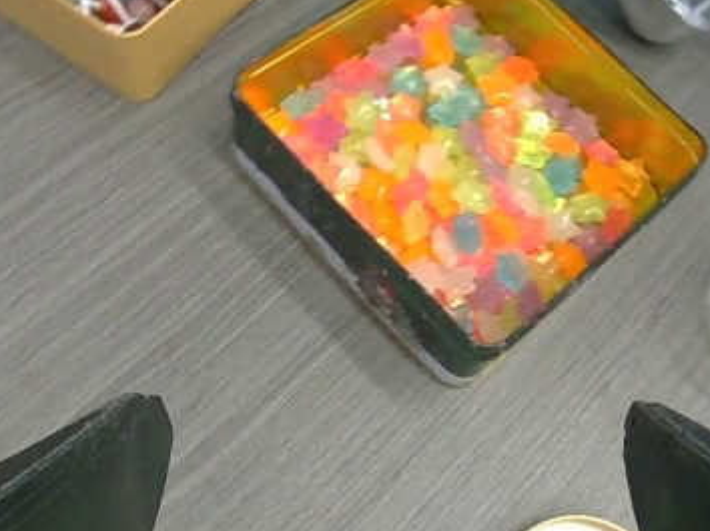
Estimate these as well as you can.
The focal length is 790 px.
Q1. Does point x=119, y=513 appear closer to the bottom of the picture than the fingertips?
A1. yes

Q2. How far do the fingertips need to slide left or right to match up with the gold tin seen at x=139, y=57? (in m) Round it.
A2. 0.12 left

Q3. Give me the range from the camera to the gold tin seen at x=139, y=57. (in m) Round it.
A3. 0.36

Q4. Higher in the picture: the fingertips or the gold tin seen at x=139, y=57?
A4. the gold tin seen at x=139, y=57

